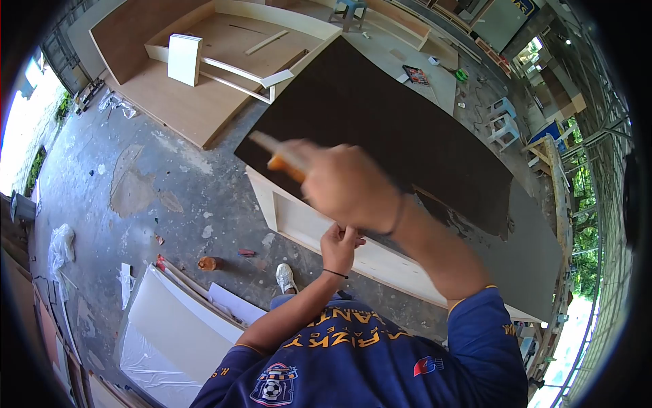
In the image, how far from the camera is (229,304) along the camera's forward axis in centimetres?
116.1

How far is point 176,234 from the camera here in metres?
1.23

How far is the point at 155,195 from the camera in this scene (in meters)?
1.25

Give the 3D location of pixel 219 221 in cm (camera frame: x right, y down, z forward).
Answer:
(-69.3, 14.1, 132.3)

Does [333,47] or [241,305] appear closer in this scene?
[333,47]

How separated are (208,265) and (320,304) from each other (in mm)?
895

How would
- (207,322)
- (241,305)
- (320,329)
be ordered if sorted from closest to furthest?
(320,329) → (207,322) → (241,305)

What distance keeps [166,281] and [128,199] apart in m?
0.81

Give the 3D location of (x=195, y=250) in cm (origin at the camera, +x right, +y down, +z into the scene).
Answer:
(-86.1, 33.8, 123.5)

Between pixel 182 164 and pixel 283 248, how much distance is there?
39.92 inches

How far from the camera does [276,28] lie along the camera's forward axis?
1758 mm

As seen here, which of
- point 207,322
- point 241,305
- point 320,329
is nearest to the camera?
point 320,329

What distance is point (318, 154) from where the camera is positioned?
0.20 meters

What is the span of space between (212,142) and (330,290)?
149.2 cm

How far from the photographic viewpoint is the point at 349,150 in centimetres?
21.3

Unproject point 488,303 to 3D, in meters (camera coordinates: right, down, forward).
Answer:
(0.215, 0.130, 0.178)

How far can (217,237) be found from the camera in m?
1.29

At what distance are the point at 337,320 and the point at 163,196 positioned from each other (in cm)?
155.4

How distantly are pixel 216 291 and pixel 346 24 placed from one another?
3227 mm

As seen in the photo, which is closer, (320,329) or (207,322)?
(320,329)

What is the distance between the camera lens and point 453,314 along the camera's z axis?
22.6 centimetres

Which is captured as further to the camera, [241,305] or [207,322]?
[241,305]

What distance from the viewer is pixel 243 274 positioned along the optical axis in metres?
1.26
